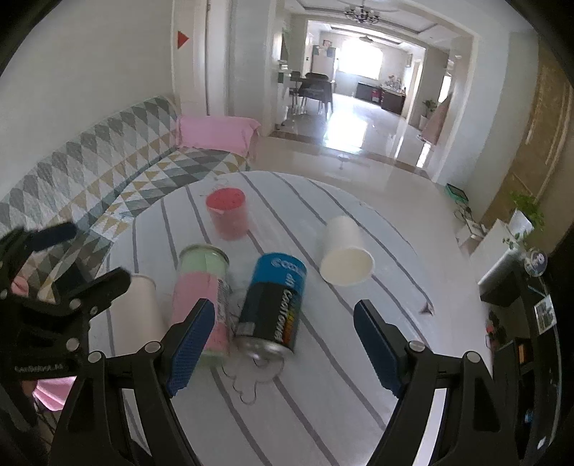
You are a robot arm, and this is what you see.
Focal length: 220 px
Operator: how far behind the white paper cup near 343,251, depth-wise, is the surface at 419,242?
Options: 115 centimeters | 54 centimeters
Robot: 115 centimeters
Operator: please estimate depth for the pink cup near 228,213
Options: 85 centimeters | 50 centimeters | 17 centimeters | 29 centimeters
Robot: 29 centimeters
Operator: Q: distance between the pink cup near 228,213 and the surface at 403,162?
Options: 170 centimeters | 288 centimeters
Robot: 288 centimeters
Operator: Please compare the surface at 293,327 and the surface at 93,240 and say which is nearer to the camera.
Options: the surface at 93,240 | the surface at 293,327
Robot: the surface at 293,327
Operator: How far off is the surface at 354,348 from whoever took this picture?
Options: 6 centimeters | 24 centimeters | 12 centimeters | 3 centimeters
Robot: 24 centimeters
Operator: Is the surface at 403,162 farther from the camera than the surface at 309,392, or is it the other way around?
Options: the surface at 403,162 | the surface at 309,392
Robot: the surface at 403,162
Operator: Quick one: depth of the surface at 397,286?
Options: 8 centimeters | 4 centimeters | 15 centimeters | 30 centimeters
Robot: 30 centimeters
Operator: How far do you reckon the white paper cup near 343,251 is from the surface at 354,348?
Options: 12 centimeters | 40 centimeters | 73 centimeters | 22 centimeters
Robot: 12 centimeters
